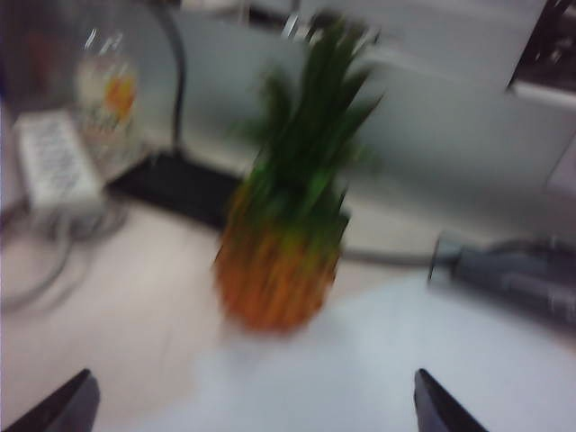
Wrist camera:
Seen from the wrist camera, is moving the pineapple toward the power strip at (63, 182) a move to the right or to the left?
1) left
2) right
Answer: 1)
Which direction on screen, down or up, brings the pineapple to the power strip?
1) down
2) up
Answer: 2)
